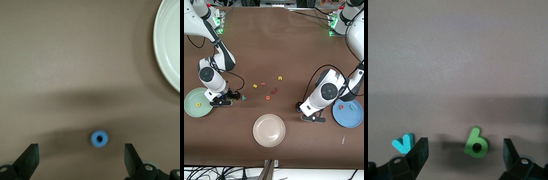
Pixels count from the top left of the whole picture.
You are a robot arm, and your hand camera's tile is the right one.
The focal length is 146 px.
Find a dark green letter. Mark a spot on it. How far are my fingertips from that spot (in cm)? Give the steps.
Where the fingertips would meet: pixel (466, 143), depth ≈ 16.4 cm
Dark green letter: pixel (477, 142), depth ≈ 15.9 cm
Ahead = object depth - fingertip depth = 15.9 - 16.4 = -0.5 cm
Right of the fingertips ≈ 1.1 cm
Down from the fingertips ≈ -0.3 cm
Total distance = √(ahead² + right² + down²) = √((-0.5)² + 1.1² + (-0.3)²) = 1.2 cm
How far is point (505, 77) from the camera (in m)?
0.160
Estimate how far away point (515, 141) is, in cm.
16.3
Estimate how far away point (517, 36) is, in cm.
15.7
